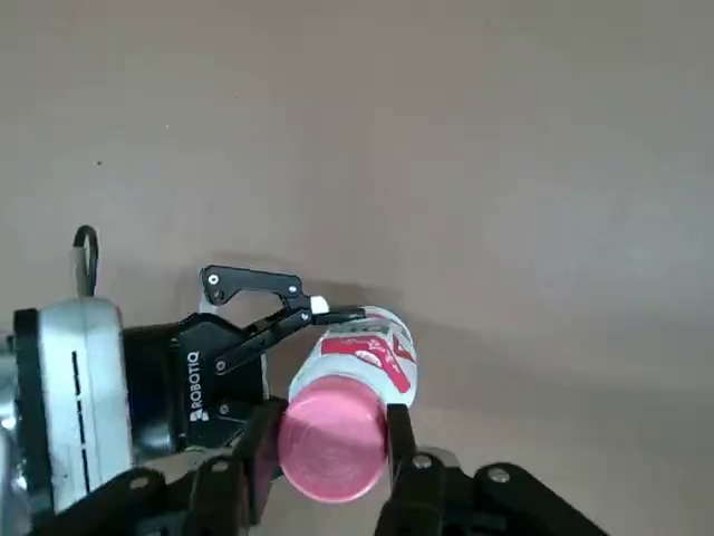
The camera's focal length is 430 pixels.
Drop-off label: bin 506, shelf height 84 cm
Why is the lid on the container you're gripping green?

The lid isn't green; it's pink.

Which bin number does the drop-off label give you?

Bin 506

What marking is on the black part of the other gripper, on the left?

White ROBOTIQ lettering and logo

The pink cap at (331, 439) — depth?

13.6 centimetres

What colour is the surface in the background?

Greyish beige

